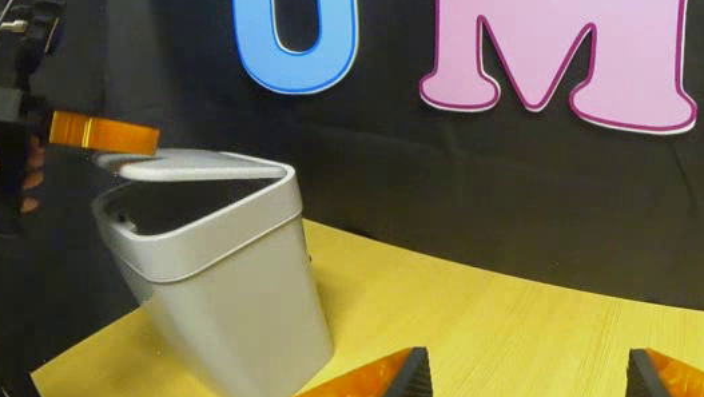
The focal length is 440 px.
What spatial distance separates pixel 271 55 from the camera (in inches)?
27.53

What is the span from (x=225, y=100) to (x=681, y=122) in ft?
2.638

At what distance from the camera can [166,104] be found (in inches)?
39.30

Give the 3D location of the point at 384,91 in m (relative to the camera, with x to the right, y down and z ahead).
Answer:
(0.040, -0.172, 0.602)

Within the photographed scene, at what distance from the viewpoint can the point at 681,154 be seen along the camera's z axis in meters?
0.373

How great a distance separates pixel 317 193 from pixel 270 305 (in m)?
0.395

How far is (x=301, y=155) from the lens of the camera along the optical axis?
0.792m

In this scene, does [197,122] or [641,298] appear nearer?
[641,298]

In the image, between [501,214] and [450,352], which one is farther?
[501,214]

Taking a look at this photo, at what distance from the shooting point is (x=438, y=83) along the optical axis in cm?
53.6

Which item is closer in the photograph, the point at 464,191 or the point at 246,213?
the point at 246,213

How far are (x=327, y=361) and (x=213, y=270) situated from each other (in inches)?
9.58

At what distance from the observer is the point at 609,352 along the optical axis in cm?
44.7

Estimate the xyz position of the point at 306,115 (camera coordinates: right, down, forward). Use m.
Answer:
(-0.084, -0.156, 0.727)

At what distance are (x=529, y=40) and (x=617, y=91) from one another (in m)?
0.122

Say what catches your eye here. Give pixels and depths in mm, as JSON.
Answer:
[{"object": "garbage bin", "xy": [230, 304], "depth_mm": 413}]

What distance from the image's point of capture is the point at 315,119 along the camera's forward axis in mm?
718

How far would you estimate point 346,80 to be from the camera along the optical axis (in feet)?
2.086
